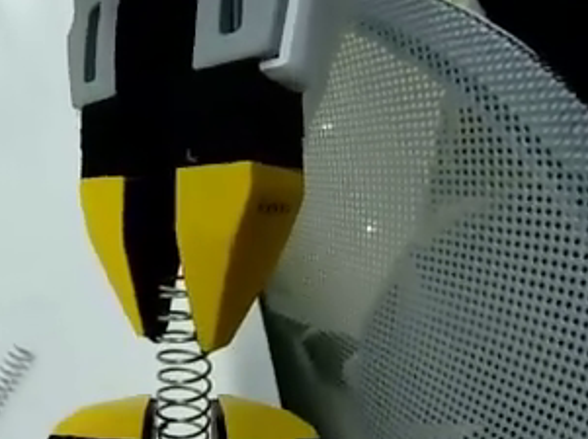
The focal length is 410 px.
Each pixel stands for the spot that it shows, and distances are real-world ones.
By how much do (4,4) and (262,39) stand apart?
0.923 metres

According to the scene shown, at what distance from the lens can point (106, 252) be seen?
0.340 ft

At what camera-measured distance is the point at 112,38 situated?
0.332 ft

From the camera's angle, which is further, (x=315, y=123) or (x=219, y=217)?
(x=315, y=123)

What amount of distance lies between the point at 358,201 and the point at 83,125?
17.3 cm

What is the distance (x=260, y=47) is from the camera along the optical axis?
8.0cm

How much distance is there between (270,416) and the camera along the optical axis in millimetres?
97

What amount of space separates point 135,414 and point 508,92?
0.159 meters

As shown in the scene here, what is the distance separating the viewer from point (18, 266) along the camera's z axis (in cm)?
26.3

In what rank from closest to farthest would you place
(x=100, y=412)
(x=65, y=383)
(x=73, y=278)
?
(x=100, y=412) < (x=65, y=383) < (x=73, y=278)

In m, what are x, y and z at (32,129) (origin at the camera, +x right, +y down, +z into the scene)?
(-0.267, -0.095, 0.360)

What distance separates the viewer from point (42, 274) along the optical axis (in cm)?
25.9

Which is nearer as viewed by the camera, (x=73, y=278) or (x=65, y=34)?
(x=73, y=278)

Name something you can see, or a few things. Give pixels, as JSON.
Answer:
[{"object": "held spring", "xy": [186, 377]}]

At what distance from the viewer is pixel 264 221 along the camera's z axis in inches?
3.51

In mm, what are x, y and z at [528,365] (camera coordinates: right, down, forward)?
(104, 60, 149)

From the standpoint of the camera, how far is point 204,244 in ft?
0.291

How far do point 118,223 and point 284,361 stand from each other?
17.4cm
